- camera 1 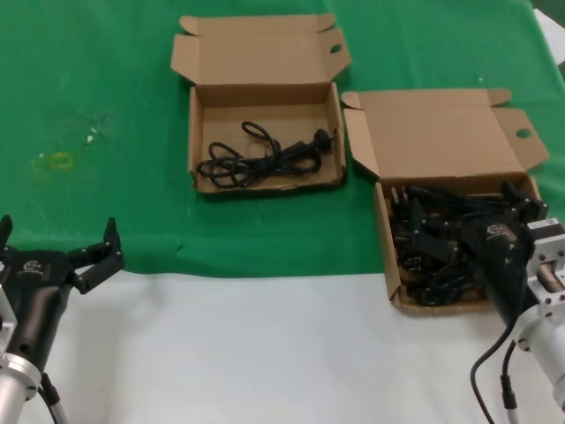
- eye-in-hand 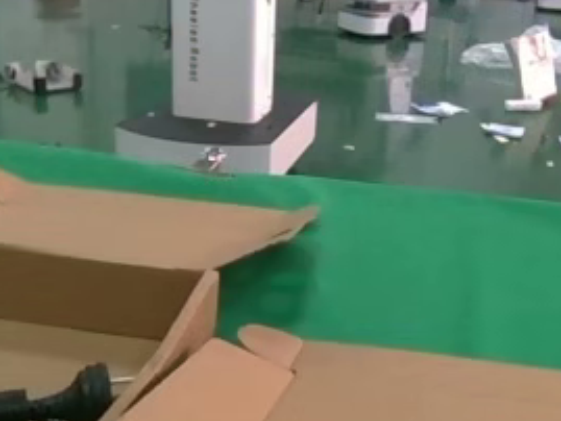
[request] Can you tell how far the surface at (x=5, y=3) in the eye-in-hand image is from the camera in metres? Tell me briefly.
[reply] 6.29 m or so.
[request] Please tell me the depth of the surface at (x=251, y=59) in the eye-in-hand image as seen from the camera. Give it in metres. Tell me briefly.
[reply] Roughly 2.61 m from the viewpoint.
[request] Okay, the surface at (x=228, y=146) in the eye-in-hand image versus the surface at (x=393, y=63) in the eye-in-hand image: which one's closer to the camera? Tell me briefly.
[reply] Should be the surface at (x=228, y=146) in the eye-in-hand image.
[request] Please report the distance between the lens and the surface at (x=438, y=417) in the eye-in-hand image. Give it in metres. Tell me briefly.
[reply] Close to 0.42 m.
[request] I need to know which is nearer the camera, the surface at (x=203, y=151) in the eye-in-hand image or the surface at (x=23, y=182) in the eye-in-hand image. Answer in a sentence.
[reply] The surface at (x=23, y=182) in the eye-in-hand image is closest.
